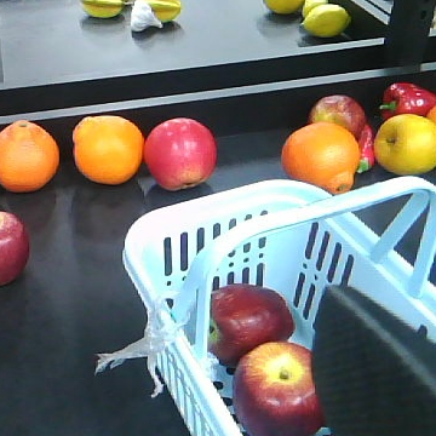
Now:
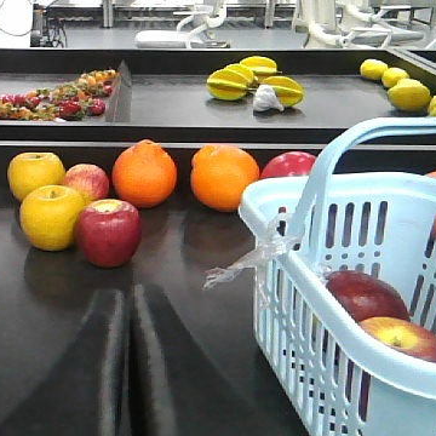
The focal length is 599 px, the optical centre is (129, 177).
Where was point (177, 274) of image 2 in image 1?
[71, 281]
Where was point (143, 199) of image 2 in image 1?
[27, 186]
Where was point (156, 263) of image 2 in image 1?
[49, 268]
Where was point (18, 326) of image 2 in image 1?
out of view
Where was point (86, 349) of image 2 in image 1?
on the gripper
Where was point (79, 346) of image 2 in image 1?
on the gripper
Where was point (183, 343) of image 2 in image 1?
on the gripper
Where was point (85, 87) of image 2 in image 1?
out of view
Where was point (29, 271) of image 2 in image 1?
out of view
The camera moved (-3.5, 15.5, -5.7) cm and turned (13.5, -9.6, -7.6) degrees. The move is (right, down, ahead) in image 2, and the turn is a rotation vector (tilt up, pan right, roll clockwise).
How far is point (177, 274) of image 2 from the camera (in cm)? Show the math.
In image 1: (71, 281)
Lens distortion: small
With the camera's turn undone = (71, 281) rotated by (-13.5, 9.6, 7.6) degrees = (147, 432)
Shift in y = 432 - 274 = 158 px
Pixels from centre = 432 - 177 = 255 px
Depth = (focal length * move down - pixels from centre * move ahead) / shift = (599 * 15.5 - 255 * (-5.7)) / 158 = (9284.5 - (-1453.5)) / 158 = 10738 / 158 = 68.0 cm
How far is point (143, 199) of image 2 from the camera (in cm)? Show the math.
In image 1: (27, 186)
Lens distortion: small
With the camera's turn undone = (27, 186) rotated by (-13.5, 9.6, 7.6) degrees = (117, 322)
Shift in y = 322 - 199 = 123 px
Pixels from centre = 322 - 177 = 145 px
Depth = (focal length * move down - pixels from centre * move ahead) / shift = (599 * 15.5 - 145 * (-5.7)) / 123 = (9284.5 - (-826.5)) / 123 = 10111 / 123 = 82.2 cm
